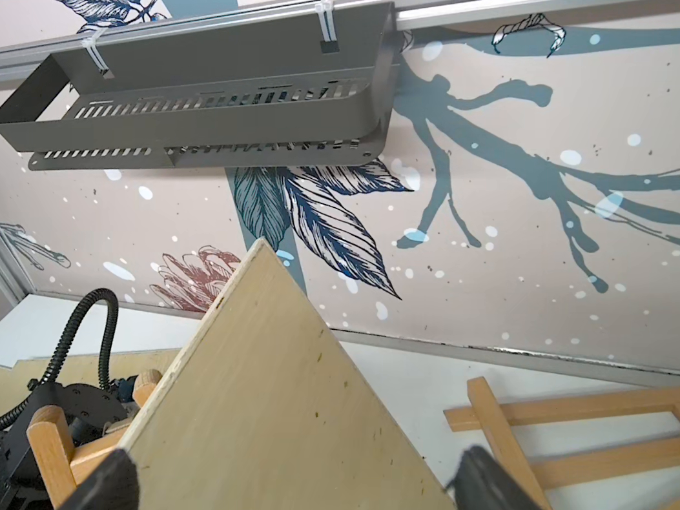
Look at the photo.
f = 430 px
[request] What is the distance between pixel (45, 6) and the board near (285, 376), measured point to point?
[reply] 54.0 cm.
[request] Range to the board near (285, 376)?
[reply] 27.3 cm.
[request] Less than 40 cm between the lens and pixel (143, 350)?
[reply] No.
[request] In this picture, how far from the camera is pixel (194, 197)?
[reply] 62.3 cm.
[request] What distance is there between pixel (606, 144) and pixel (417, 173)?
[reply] 18.2 cm.
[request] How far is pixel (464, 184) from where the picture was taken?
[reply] 50.7 cm.
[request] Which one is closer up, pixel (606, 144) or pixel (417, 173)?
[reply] Pixel (606, 144).
